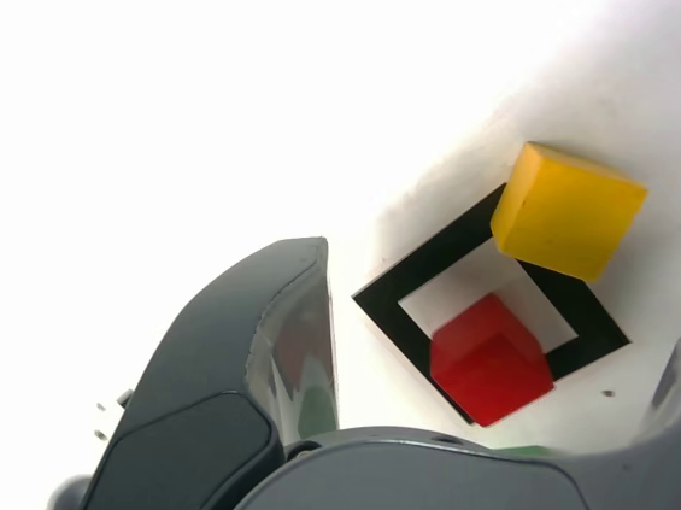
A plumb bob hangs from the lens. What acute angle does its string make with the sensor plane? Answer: 66°.
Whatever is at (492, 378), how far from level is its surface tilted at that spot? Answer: 5°.
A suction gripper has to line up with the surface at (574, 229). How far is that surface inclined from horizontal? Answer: 2°.
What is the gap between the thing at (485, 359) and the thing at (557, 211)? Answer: 1.3 in.
